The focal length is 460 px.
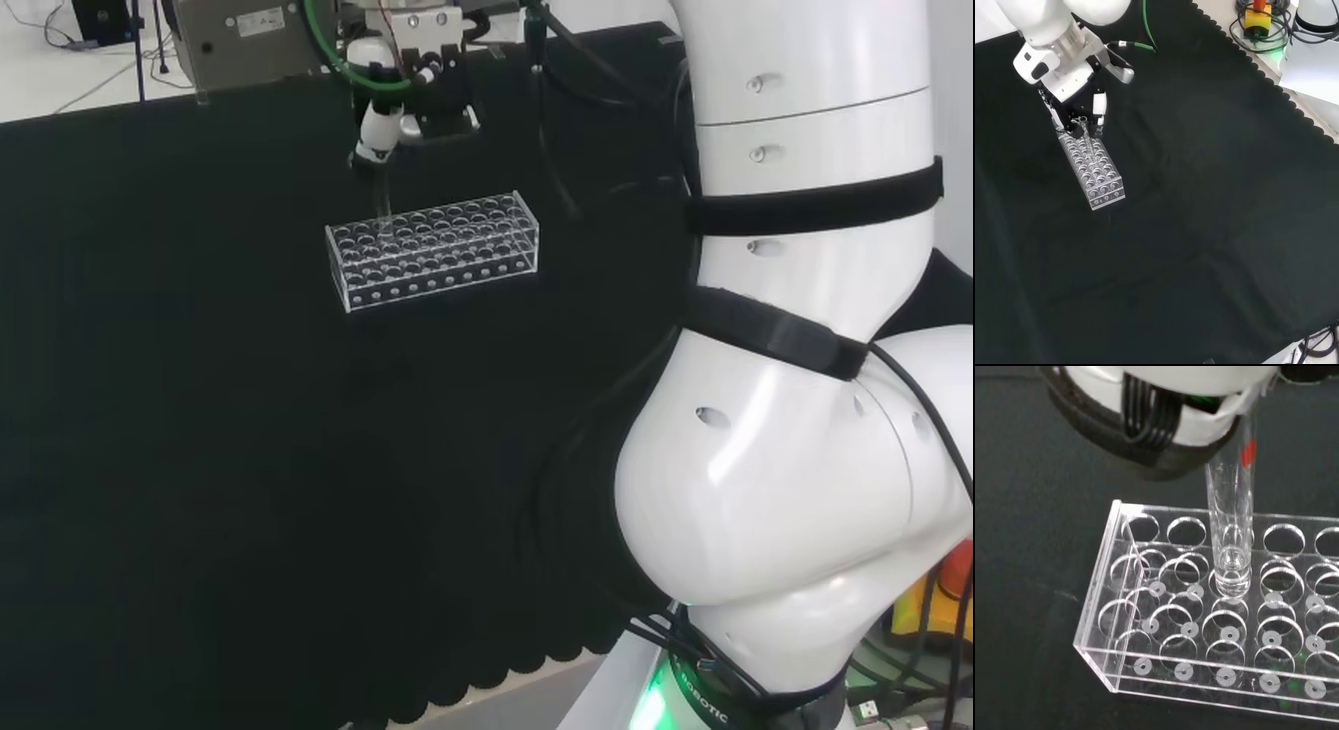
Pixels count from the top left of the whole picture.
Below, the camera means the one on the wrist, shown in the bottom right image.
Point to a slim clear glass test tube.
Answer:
(1230, 528)

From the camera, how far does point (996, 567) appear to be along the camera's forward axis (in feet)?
1.055

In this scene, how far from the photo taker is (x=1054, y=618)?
0.295 meters

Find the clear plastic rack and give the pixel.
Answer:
(1155, 669)

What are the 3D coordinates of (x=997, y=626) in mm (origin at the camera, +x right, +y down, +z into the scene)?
(-100, 50, 298)

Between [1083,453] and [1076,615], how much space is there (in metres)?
0.138

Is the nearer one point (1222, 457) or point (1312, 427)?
point (1222, 457)

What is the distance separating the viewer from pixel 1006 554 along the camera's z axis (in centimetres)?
32.6

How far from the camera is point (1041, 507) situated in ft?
1.130

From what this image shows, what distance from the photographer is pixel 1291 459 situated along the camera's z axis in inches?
13.29

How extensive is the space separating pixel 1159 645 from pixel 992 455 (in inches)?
8.49

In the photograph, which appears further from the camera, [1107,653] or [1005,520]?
[1005,520]

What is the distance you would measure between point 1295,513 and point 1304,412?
0.097m

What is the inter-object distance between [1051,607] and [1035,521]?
72mm

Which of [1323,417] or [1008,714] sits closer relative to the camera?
[1008,714]

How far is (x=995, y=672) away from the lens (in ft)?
0.925

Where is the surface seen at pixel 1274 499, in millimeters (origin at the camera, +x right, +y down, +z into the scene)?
(82, -34, 321)

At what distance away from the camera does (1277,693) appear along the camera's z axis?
0.251 metres

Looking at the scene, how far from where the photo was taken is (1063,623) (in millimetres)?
293
